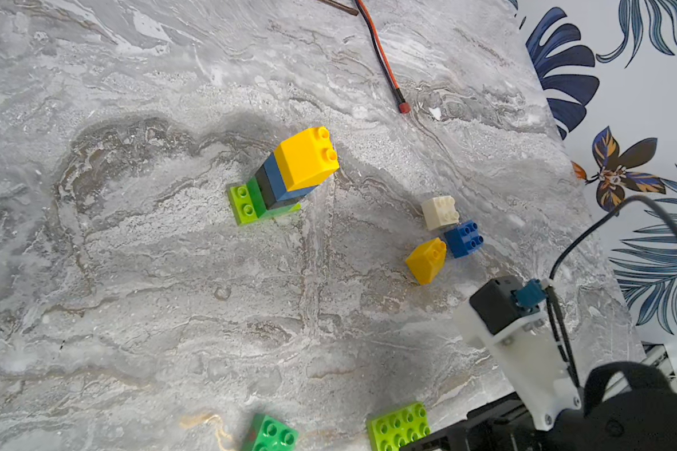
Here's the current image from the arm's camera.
camera to the yellow brick at [306, 156] distance pls
A rough figure will do. 0.28 m
Measure the width of the yellow brick at [306, 156] from the image. A rough figure will do. 0.04 m
Estimate the distance that separates the lime-green brick at [398, 428] and the yellow brick at [306, 156]. A rough figure will do. 0.24 m
